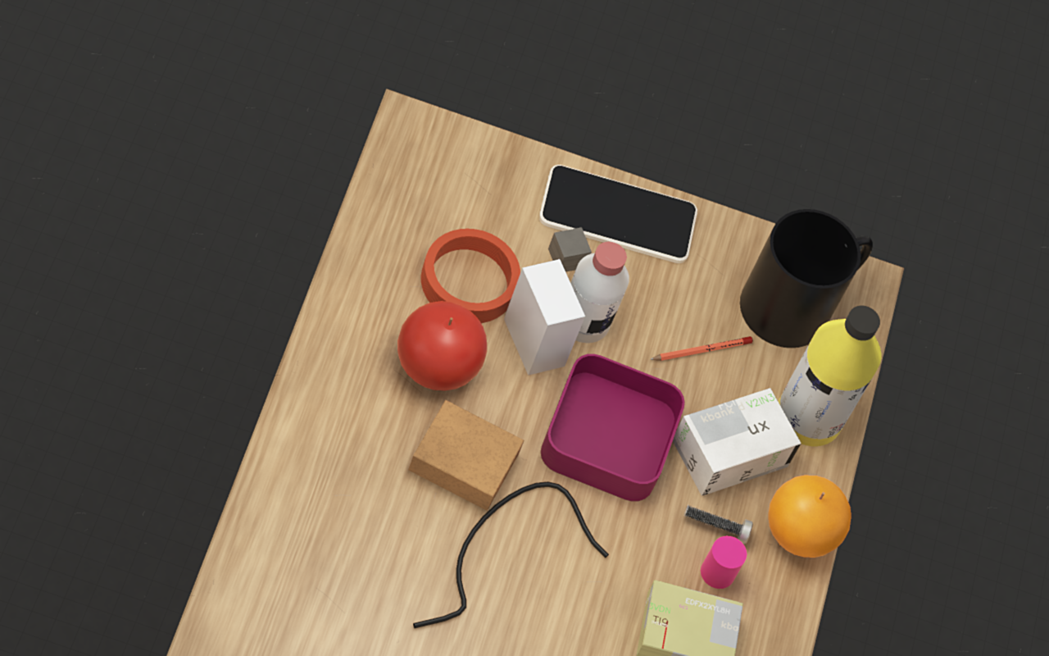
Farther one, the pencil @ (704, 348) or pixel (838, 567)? pixel (838, 567)
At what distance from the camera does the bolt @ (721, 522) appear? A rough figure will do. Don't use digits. nine feet
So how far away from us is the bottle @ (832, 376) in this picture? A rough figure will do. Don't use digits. eight feet
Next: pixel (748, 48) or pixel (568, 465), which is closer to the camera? pixel (568, 465)
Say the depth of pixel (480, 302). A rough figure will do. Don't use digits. nine feet
